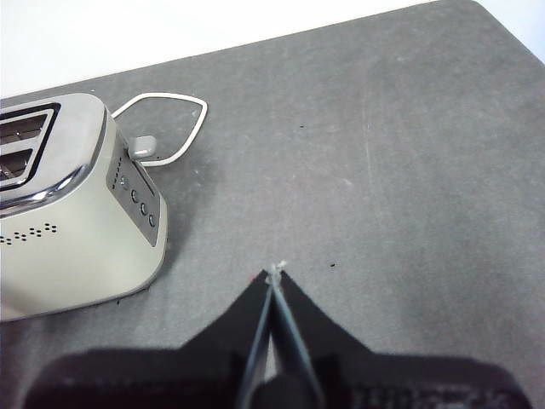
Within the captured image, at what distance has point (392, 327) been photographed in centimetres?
37.1

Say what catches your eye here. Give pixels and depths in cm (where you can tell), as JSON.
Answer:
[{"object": "toaster", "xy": [69, 221], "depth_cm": 32.7}, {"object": "white cord", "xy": [195, 133]}]

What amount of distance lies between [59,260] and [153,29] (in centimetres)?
52.1

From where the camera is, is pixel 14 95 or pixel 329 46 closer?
pixel 329 46

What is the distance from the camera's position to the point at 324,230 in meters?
0.453

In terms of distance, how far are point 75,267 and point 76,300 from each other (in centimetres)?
6.4

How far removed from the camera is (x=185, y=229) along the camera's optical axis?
0.488 meters

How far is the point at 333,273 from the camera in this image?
0.417m

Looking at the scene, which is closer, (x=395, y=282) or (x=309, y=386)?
(x=309, y=386)

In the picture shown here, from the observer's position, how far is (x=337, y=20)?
29.48 inches

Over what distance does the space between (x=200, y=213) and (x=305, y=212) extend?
0.138 metres

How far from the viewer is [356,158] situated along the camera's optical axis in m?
0.516

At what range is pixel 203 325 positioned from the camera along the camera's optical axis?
1.326 feet

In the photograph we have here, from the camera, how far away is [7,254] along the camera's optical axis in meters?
0.336

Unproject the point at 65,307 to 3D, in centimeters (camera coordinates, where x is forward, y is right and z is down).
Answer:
(41.9, -23.2, 11.3)

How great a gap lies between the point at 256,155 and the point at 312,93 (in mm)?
154

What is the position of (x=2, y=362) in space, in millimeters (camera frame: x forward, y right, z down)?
(414, -300, 173)

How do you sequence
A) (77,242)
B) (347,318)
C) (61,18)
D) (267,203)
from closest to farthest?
(77,242), (347,318), (267,203), (61,18)
